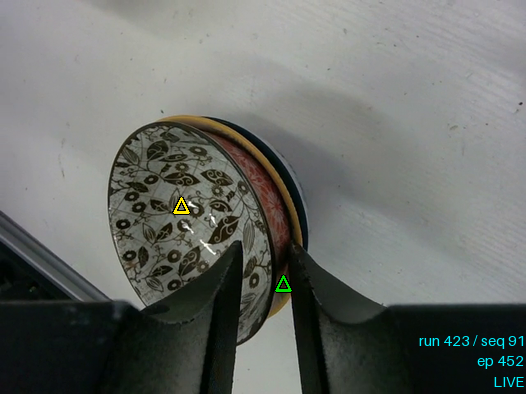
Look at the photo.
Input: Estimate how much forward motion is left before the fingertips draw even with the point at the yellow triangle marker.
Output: 50 mm
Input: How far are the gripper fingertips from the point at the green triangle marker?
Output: 22 mm
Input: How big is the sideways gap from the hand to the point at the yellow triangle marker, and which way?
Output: 56 mm to the left
